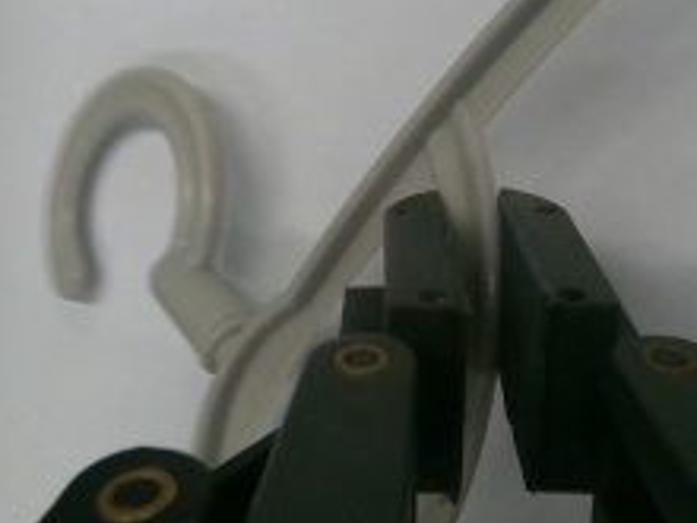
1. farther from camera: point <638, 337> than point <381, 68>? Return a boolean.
False
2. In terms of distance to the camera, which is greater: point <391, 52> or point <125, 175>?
point <125, 175>
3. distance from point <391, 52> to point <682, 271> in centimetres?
7.2
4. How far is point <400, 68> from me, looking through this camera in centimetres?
14.0
